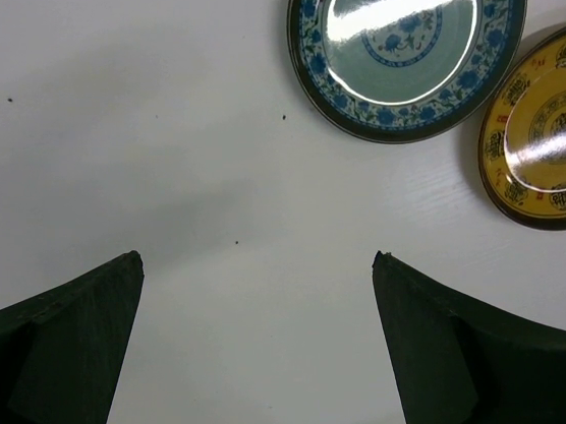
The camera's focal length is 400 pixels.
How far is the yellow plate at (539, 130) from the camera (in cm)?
29.8
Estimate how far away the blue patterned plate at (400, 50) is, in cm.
26.3
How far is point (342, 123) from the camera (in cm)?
27.4
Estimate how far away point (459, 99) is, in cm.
27.4
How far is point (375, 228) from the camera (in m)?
0.32
